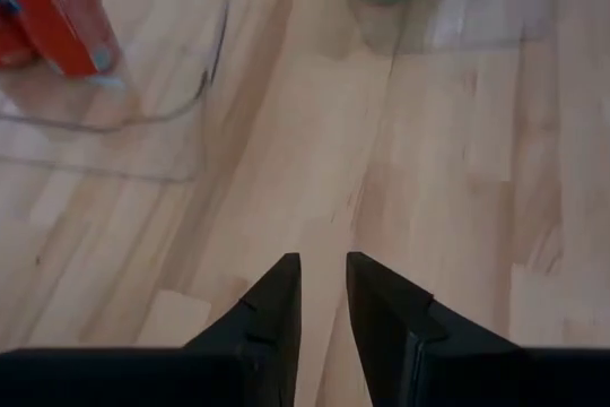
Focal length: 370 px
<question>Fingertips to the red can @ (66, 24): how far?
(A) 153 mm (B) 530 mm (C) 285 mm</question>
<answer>C</answer>
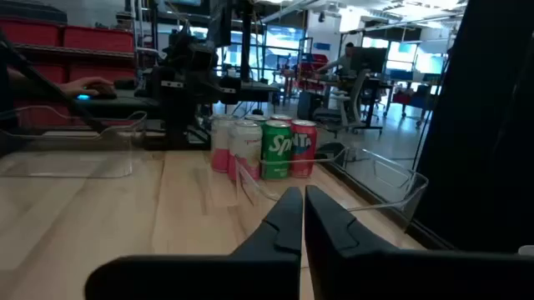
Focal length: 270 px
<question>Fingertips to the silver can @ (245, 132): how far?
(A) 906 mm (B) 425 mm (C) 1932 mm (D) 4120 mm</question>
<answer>B</answer>
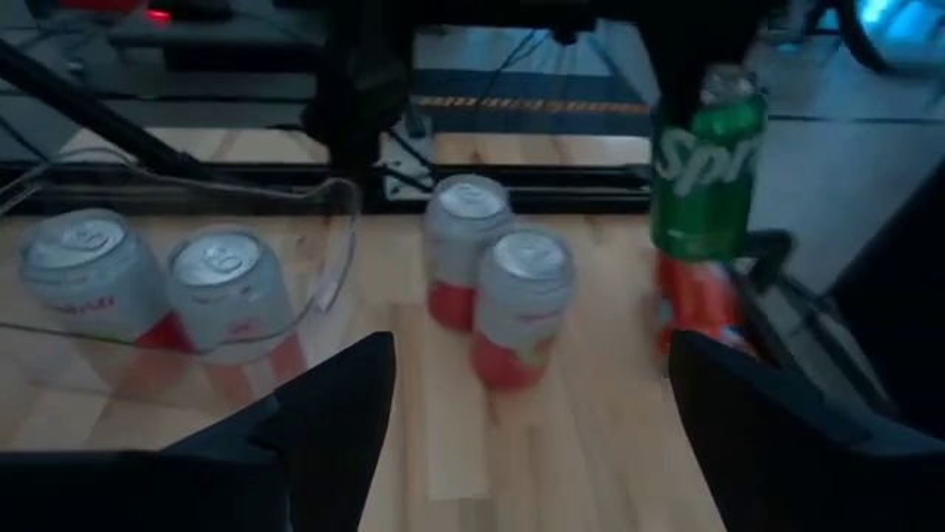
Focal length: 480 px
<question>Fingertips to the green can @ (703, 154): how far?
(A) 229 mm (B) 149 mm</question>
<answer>A</answer>
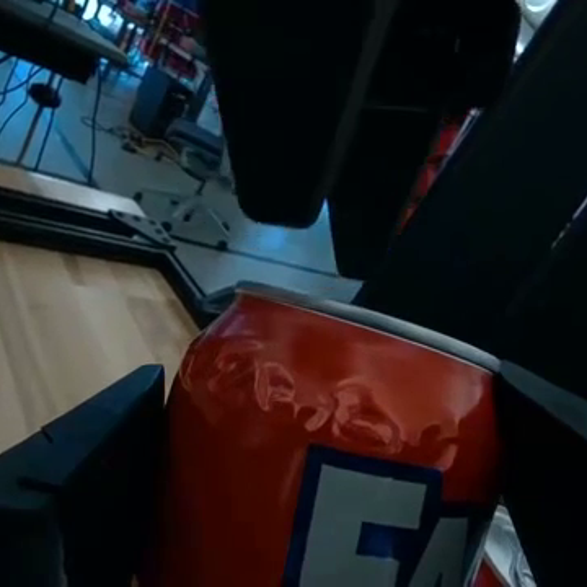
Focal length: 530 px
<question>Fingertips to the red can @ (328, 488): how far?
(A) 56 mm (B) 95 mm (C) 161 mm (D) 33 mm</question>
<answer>D</answer>
